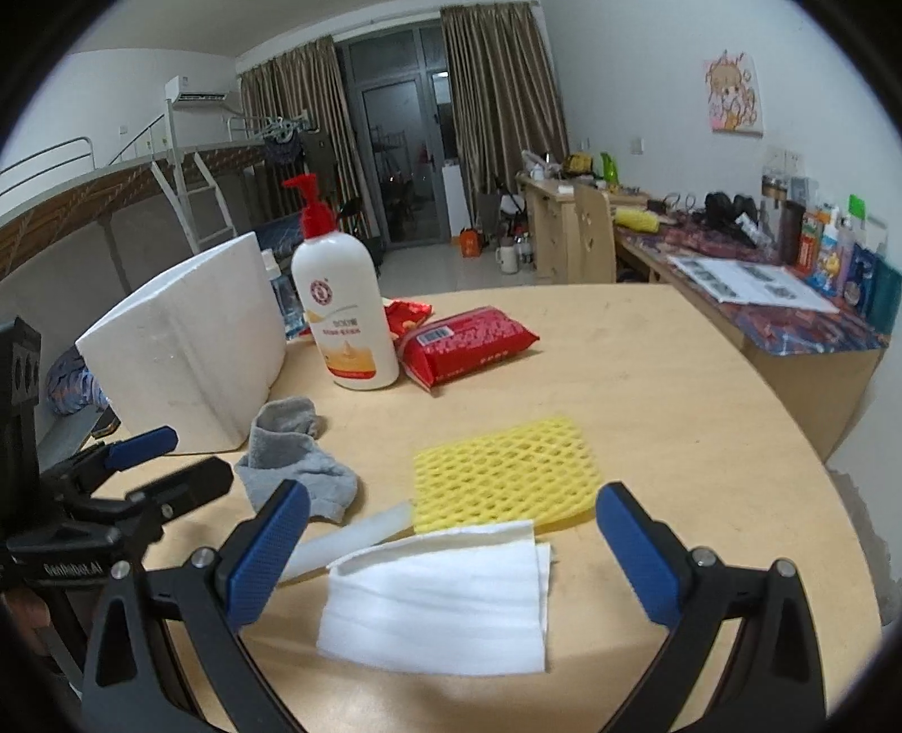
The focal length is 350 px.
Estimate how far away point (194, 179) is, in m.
1.972
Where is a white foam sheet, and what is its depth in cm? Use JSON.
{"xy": [455, 601], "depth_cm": 14.9}
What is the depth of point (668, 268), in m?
0.492
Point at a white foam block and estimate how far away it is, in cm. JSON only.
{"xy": [189, 354], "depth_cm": 21.1}
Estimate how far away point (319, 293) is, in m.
0.259
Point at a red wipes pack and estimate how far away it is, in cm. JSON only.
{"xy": [437, 352], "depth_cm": 29.2}
